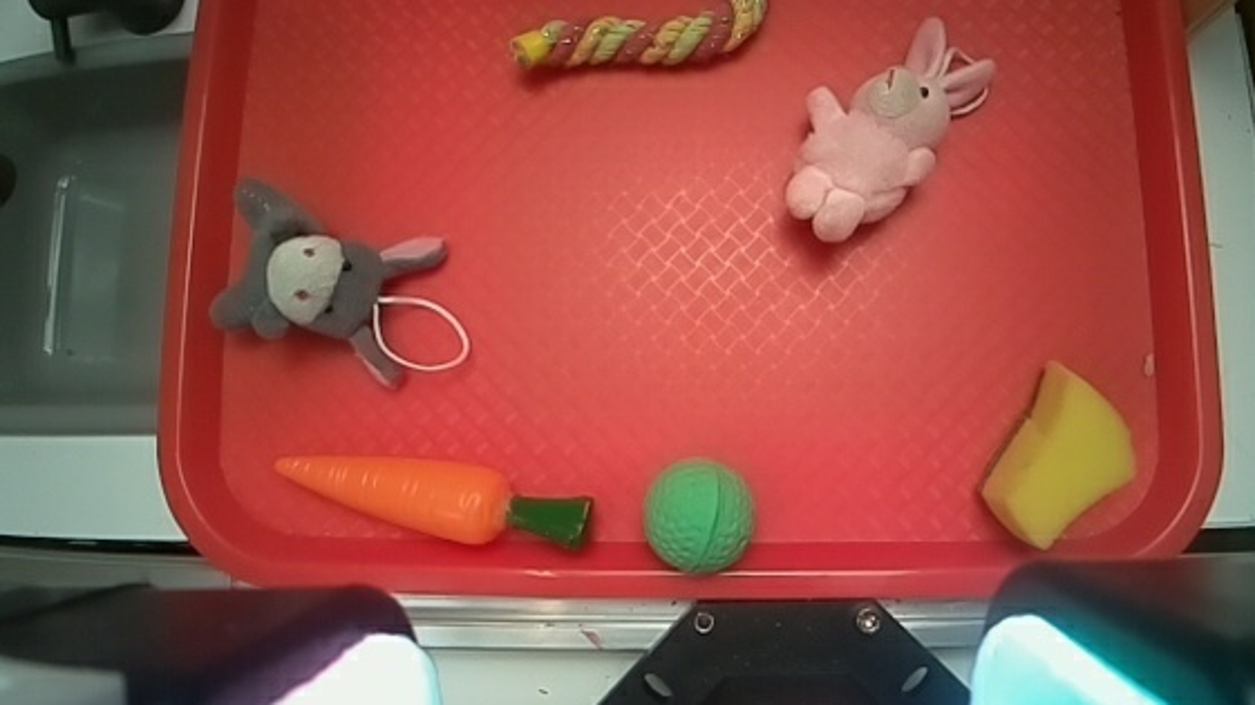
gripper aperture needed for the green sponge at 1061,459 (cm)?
approximately 3.9 cm
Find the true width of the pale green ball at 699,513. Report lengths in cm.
approximately 3.7 cm
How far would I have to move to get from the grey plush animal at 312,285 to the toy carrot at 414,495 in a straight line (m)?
approximately 0.086 m
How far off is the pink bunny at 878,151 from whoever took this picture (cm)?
approximately 26.0 cm
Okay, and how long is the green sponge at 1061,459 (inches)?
approximately 2.3 in
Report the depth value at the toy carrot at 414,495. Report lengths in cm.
approximately 27.1 cm
